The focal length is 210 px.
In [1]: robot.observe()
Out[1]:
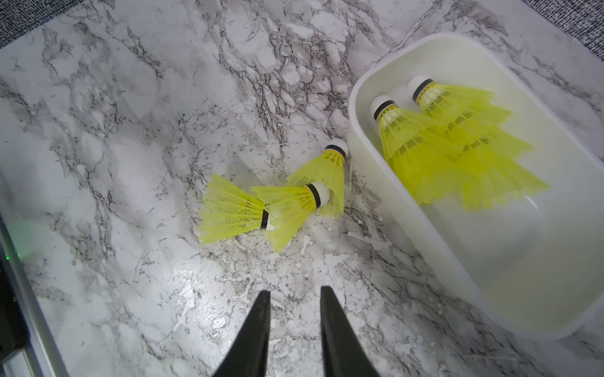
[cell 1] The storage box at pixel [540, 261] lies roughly 29.3 cm from the fingertips.
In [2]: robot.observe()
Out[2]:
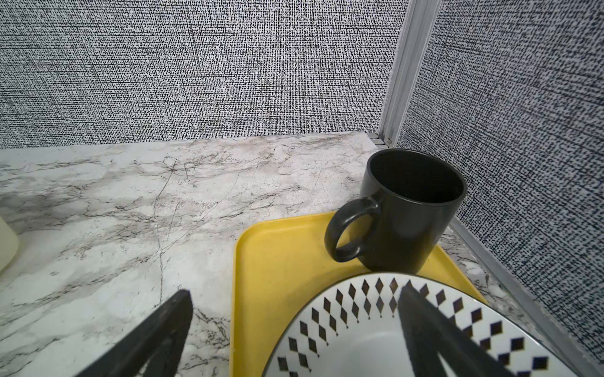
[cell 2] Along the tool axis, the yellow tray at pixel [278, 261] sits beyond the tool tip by 10.5 cm.
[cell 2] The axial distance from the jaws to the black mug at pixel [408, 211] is 7.9 cm.
